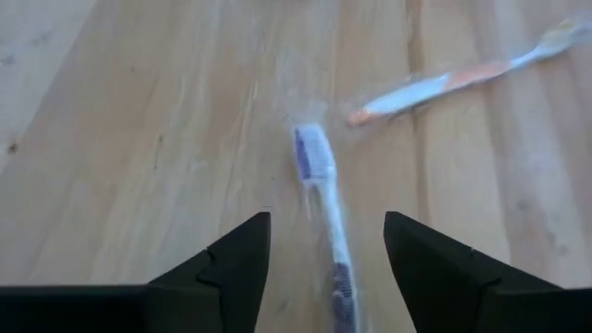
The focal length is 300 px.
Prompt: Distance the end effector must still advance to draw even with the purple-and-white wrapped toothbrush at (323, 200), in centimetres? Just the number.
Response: 3.4

